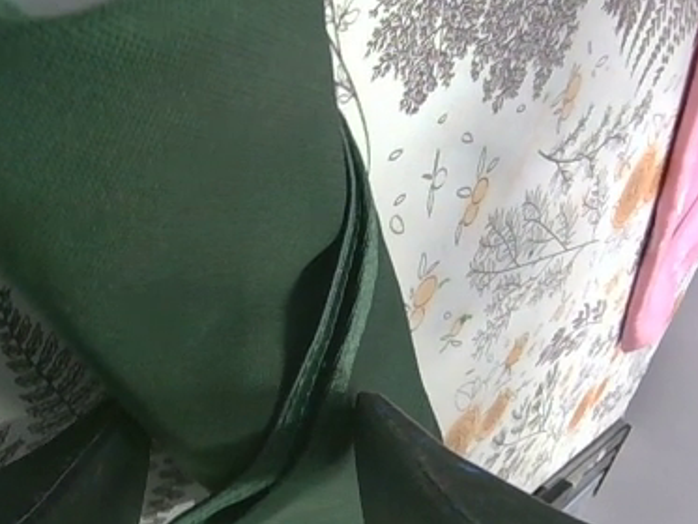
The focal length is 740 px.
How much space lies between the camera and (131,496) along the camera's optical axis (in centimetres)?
12.3

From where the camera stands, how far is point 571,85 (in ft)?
0.891

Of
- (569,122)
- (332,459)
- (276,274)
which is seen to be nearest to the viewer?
(276,274)

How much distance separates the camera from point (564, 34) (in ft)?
0.815

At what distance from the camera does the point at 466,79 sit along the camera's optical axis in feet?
0.681

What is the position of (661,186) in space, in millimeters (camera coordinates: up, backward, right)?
(43, -461, 182)

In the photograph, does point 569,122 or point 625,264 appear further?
point 625,264

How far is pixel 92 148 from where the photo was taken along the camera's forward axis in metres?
0.071

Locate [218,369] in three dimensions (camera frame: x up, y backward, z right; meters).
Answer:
(-0.017, -0.112, -0.020)

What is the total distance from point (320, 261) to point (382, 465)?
0.034 meters

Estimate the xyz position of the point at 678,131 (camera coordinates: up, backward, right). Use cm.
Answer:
(7.0, -43.1, 17.8)

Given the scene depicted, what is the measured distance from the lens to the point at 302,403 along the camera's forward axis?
5.11 inches

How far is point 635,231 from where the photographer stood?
1.481 feet

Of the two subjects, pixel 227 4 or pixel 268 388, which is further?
pixel 268 388

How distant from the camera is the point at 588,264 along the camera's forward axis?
400 millimetres

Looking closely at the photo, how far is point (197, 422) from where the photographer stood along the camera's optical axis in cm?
11.5

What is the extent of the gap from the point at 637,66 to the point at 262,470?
0.860 ft

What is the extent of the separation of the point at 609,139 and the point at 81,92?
11.99 inches

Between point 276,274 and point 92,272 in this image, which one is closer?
point 92,272

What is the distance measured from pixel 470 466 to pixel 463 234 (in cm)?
15.3

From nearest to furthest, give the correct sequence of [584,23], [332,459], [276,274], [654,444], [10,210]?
[10,210], [276,274], [332,459], [584,23], [654,444]

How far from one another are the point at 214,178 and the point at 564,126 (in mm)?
220

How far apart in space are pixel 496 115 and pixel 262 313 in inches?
5.54
